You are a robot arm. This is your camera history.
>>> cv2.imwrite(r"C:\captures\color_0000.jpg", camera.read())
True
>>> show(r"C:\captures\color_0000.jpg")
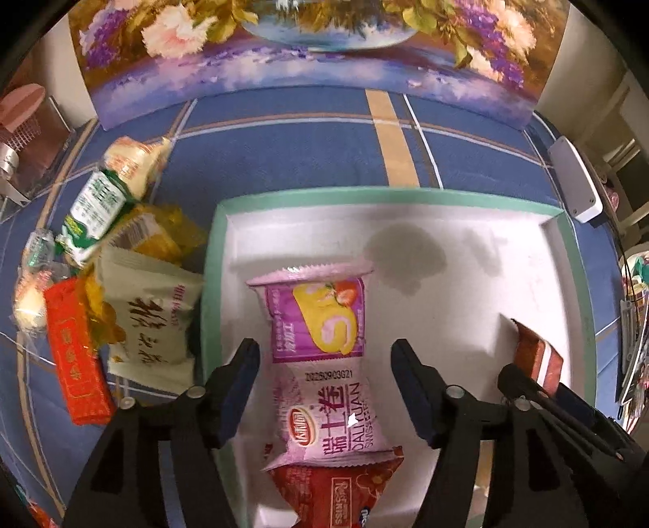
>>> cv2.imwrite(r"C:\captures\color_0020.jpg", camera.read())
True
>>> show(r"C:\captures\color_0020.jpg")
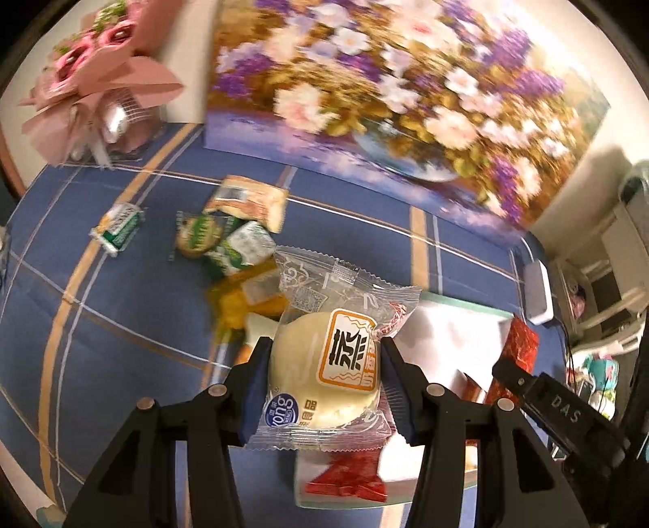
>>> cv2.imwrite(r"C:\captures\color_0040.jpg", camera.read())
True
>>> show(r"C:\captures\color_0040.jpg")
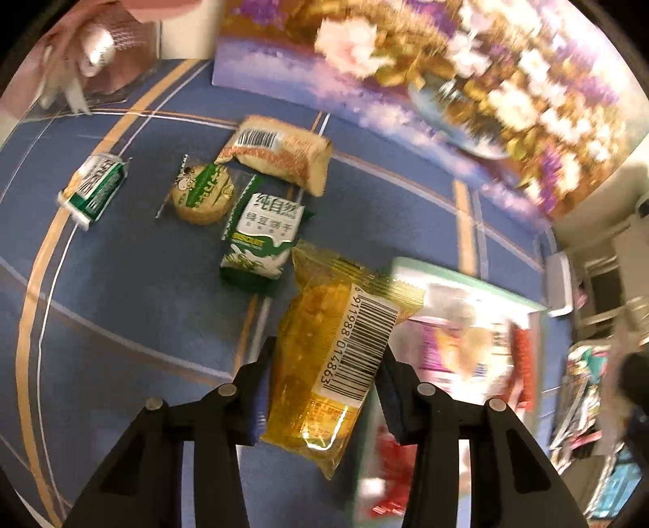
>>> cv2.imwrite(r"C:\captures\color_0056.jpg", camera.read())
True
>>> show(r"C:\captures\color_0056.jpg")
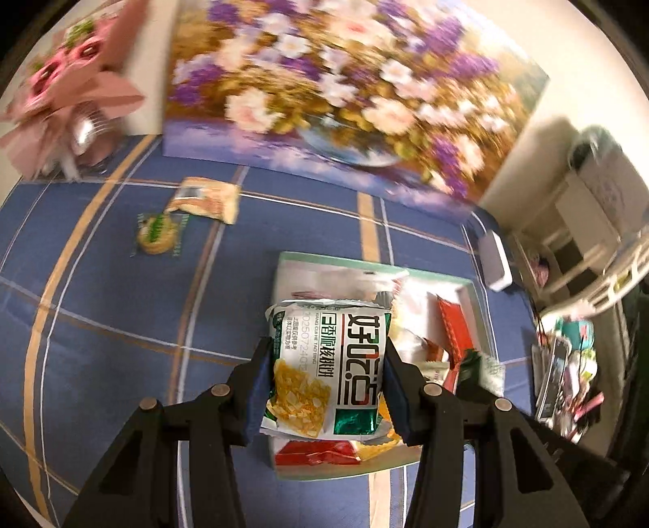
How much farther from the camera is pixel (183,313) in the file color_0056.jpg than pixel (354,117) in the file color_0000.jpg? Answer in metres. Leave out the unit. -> 0.038
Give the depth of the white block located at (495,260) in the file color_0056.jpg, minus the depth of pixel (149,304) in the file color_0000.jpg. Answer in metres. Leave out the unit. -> 0.288
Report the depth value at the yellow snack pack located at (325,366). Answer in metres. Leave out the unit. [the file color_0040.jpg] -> 0.095
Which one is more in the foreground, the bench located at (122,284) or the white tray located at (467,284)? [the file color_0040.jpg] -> bench
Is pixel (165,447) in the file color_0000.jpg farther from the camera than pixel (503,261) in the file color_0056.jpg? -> no
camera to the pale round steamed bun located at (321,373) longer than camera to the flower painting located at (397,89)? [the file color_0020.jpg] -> no
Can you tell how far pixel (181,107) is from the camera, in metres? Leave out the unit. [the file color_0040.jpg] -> 0.201
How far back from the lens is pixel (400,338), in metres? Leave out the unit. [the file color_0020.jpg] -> 0.263
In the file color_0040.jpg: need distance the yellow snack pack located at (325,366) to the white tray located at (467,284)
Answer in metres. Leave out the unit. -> 0.191
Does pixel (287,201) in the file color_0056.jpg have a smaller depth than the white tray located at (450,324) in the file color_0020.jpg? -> no
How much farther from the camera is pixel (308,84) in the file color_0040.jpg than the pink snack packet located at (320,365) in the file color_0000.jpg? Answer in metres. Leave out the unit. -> 0.125
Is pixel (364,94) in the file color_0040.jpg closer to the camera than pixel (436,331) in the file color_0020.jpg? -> yes
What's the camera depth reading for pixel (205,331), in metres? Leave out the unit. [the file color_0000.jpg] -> 0.107
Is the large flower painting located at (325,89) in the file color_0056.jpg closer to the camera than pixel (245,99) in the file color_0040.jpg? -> no
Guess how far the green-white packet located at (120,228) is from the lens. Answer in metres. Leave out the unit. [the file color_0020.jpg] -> 0.219
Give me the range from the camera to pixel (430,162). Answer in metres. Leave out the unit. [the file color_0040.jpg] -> 0.287
